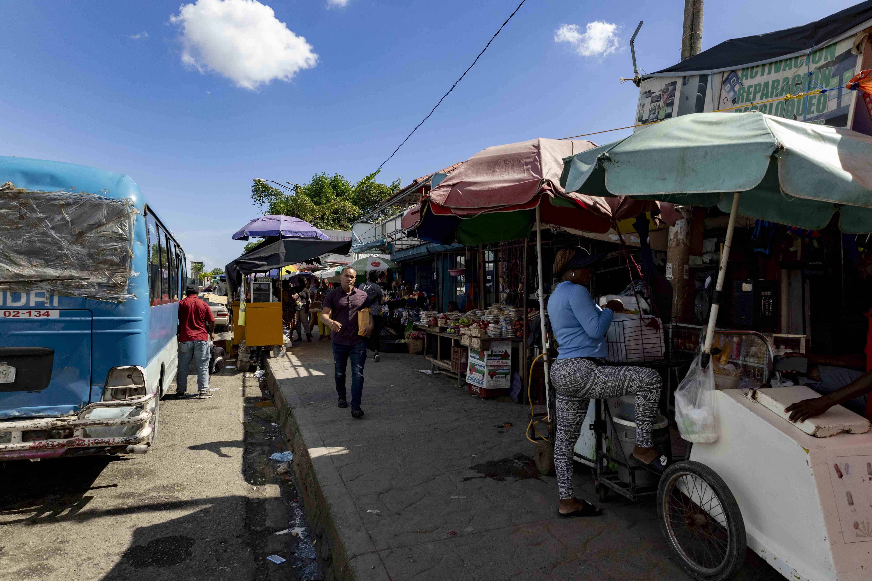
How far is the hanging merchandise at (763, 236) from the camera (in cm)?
526.2
